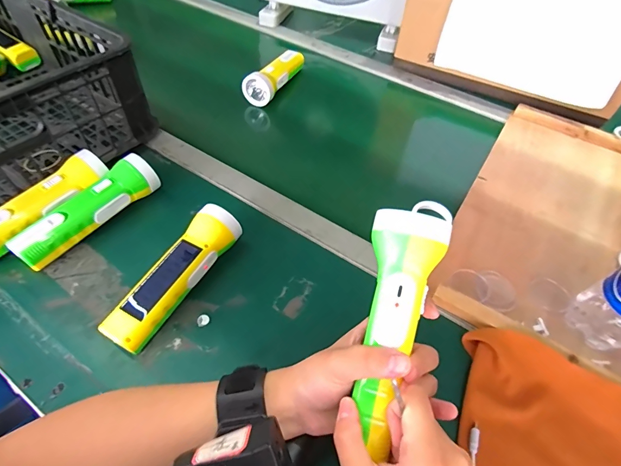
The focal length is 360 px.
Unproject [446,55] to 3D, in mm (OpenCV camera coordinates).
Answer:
(258, -336, 672)

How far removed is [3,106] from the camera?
15.21 inches

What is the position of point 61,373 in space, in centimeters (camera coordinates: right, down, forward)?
(-23.1, 13.1, 34.1)

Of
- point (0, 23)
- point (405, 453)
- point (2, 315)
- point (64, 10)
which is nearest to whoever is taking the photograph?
point (405, 453)

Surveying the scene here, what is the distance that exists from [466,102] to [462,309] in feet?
1.649

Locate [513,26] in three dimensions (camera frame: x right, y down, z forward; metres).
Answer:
(0.350, -0.356, 0.611)

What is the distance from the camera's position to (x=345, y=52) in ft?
2.566

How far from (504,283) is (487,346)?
0.095 meters

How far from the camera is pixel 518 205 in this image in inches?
20.28

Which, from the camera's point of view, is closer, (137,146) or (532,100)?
(137,146)

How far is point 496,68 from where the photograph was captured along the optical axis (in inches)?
25.84

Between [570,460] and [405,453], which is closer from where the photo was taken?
[405,453]

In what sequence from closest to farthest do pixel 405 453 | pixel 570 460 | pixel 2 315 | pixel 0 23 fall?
pixel 405 453 < pixel 570 460 < pixel 2 315 < pixel 0 23

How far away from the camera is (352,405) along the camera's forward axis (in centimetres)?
23.0

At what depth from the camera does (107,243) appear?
438 millimetres

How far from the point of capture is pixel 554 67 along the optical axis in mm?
612

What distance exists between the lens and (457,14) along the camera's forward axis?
0.627 m

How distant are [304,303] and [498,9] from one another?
1.967ft

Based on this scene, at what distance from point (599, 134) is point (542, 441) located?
0.555 m

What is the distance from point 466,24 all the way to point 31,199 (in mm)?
718

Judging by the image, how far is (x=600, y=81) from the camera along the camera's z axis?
22.91 inches

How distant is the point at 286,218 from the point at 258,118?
0.297 meters
